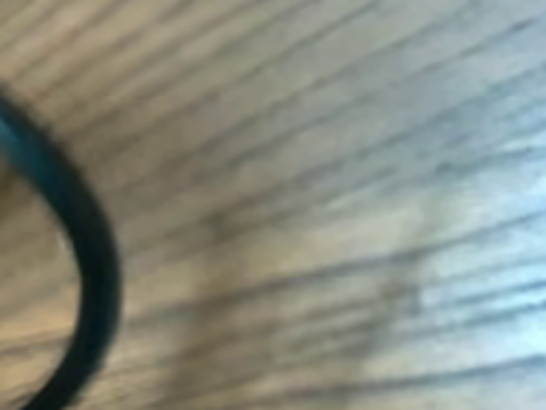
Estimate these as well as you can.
Say how far the point at [196, 131] is from the point at [230, 258]. (in millimeters)
Answer:
28 mm
What's the distance between the point at [253, 309] and the point at [256, 388] (millimeters)?
Answer:
16 mm
Can you tell how far the point at [253, 309] is from the camera (millimeters)?
Answer:
185 mm
